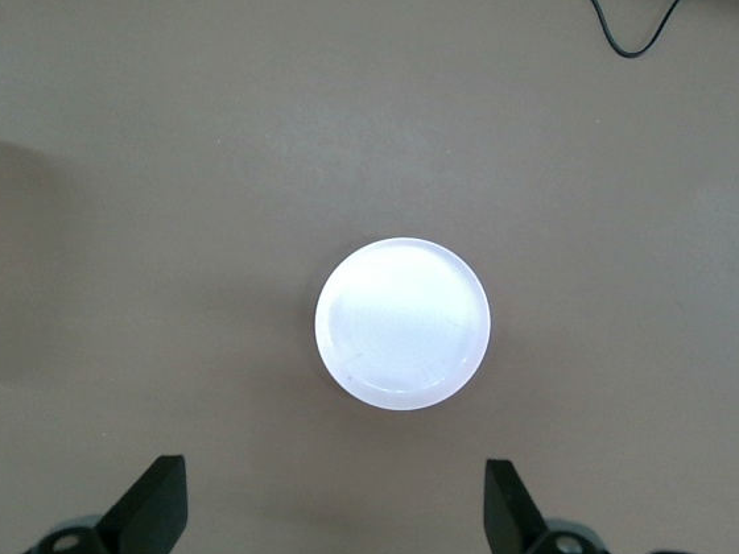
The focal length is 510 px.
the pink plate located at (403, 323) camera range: 0.545 metres
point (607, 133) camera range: 0.537 metres
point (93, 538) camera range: 0.109 metres
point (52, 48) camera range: 0.524 metres
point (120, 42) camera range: 0.524 metres
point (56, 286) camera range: 0.546 metres
